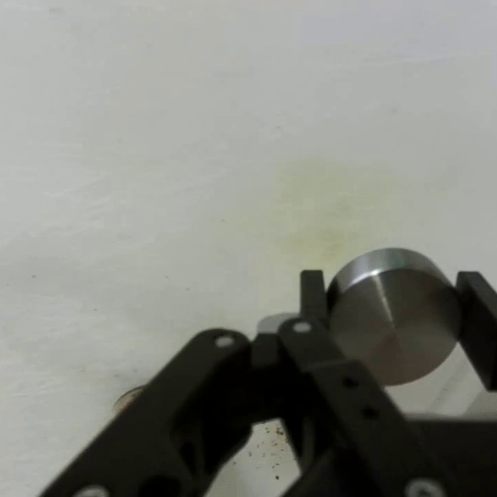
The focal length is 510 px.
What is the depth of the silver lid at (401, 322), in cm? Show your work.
Physical size ≈ 4.3 cm
Endpoints: (350, 261), (438, 366)
Size in the image = √((438 − 350)² + (366 − 261)²) = 137 px
Distance from the camera = focal length × physical size ÷ size in the image = 510 × 4.3 ÷ 137 = 16.0 cm
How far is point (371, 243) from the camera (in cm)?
21.2
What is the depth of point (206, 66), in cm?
17.6
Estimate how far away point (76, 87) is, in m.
0.175
